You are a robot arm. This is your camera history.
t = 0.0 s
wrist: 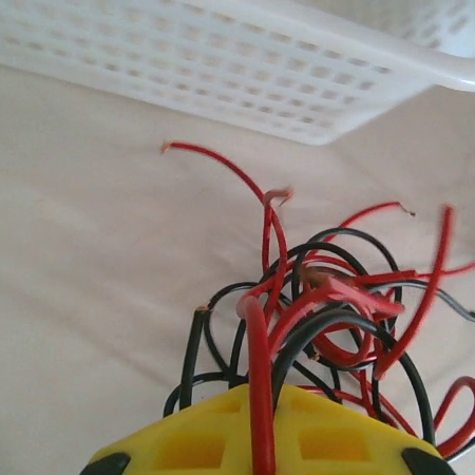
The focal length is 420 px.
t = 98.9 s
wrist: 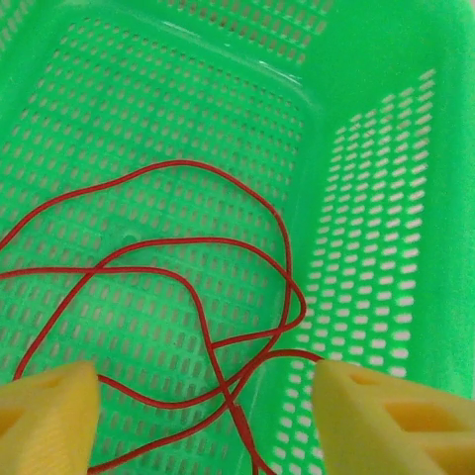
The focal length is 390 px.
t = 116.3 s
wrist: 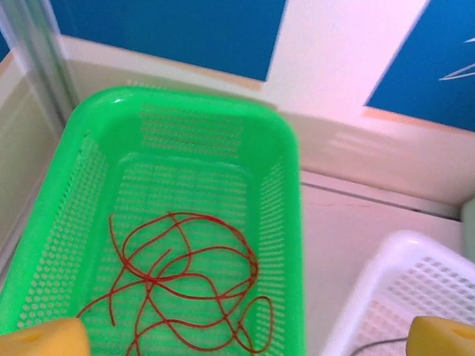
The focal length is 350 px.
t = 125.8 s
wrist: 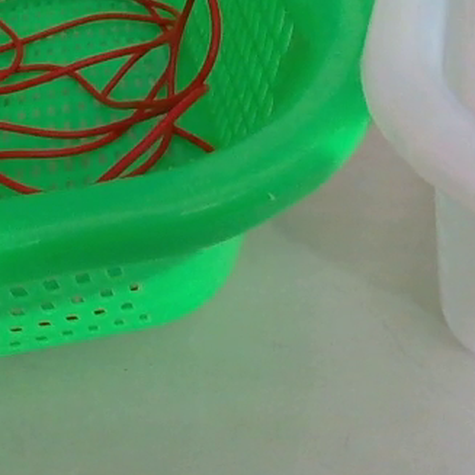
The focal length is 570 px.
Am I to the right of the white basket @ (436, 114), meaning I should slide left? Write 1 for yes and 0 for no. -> 0
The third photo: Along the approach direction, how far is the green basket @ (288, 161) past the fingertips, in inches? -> 12.8 inches
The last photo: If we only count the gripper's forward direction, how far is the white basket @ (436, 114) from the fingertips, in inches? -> 0.5 inches
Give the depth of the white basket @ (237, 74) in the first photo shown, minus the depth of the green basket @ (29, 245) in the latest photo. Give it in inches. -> 3.3 inches
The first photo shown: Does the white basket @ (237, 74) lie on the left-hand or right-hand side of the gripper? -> left
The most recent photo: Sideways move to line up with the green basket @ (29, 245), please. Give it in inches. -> left 1.1 inches
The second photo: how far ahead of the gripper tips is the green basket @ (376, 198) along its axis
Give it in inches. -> 4.7 inches
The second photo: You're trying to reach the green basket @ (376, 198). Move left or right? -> right
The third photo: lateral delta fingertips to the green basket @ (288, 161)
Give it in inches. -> right 2.0 inches
